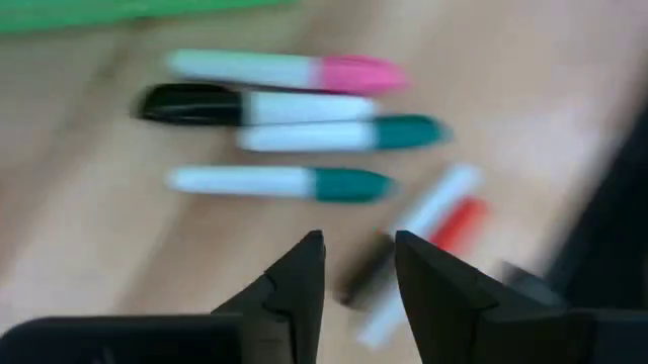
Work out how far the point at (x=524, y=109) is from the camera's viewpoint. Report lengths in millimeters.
178
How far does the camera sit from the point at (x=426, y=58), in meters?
0.154
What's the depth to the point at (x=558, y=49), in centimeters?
18.4
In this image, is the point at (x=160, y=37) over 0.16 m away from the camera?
no
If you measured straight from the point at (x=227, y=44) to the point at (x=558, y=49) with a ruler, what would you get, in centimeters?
18.1
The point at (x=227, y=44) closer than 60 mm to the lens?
no
